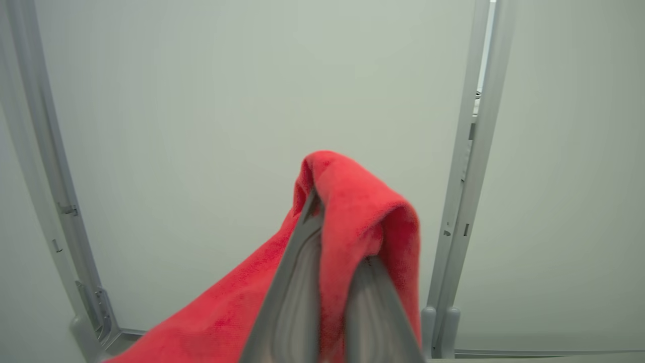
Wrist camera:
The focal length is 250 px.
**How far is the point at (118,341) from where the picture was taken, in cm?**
73.2

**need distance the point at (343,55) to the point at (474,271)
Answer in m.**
0.627

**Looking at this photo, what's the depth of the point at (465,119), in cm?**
53.3

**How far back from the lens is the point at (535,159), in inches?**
21.4

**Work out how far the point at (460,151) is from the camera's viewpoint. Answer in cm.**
55.3

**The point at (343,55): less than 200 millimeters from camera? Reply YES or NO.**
NO

